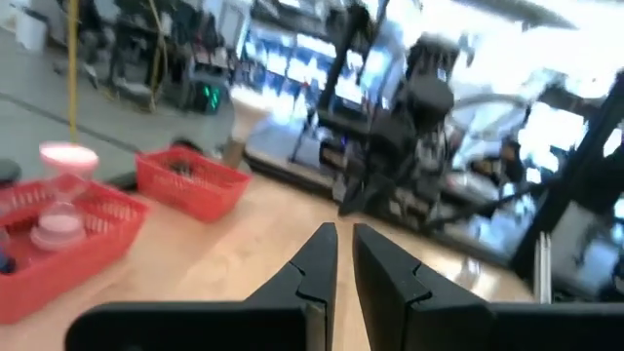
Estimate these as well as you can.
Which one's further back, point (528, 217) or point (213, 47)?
Point (213, 47)

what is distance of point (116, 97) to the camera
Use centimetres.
370.2 cm

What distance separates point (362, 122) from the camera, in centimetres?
111.6 cm

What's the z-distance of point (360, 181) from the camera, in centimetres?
42.9 cm

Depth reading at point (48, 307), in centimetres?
25.8 cm

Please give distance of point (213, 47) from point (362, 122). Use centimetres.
367.8 cm

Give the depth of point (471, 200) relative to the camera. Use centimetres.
100.7 cm

